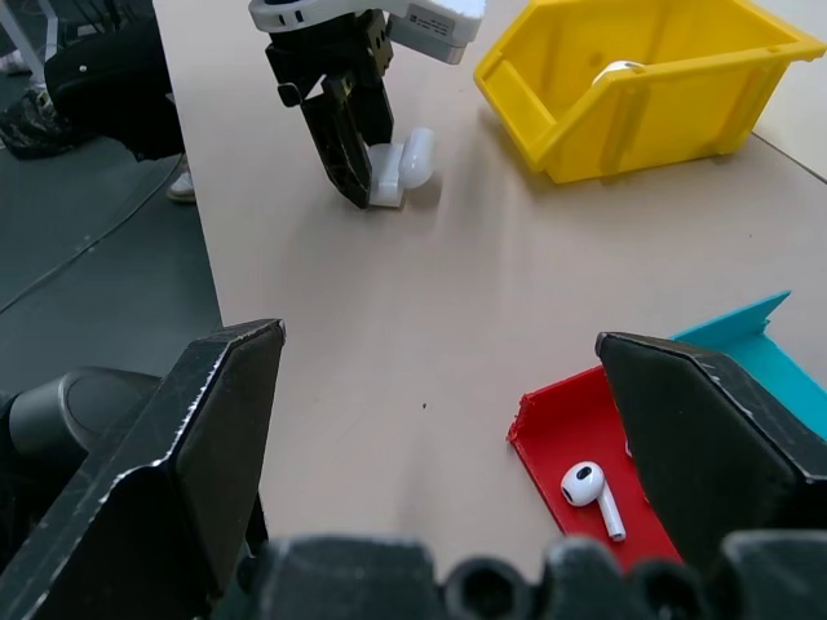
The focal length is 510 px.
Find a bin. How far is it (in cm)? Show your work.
Location: (646, 105)
Opposite edges: (481, 92), (773, 92)
Size in the image = 773 − 481 = 292 px
Actual size ≈ 17.7 cm
Depth = focal length × actual size / size in the image = 510 × 17.7 / 292 = 30.9 cm
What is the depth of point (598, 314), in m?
0.26
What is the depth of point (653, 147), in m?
0.32
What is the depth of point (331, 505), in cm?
20.4
